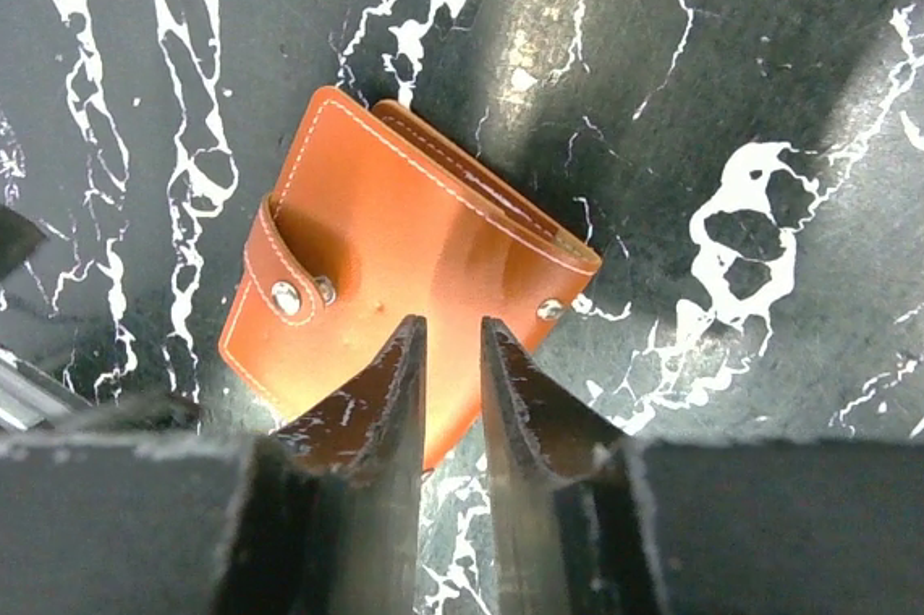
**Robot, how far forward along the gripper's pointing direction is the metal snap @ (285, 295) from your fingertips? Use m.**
Approx. 0.020 m.

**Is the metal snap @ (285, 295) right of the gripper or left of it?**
My answer: left.

